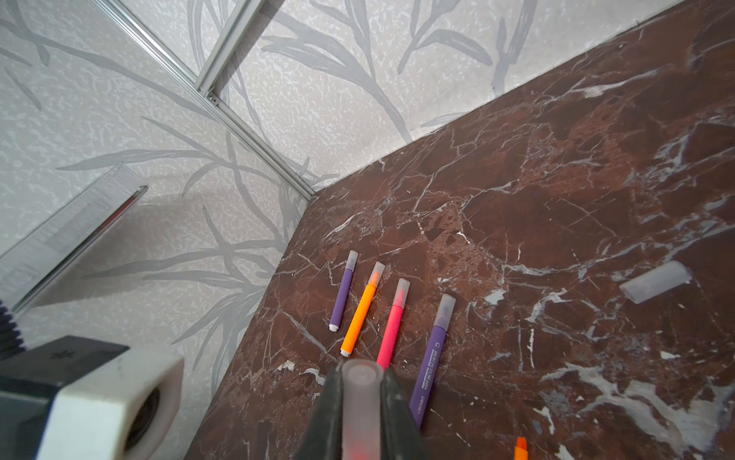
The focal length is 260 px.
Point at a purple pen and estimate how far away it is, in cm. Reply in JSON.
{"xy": [345, 283], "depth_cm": 43.7}
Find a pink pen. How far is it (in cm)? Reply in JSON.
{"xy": [402, 291], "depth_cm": 34.5}
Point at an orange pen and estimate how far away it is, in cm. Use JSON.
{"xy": [348, 345], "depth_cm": 35.3}
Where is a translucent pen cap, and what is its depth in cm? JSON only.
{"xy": [448, 301], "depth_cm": 29.3}
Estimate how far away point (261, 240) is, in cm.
74.1
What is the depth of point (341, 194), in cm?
68.1
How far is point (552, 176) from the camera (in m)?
0.308
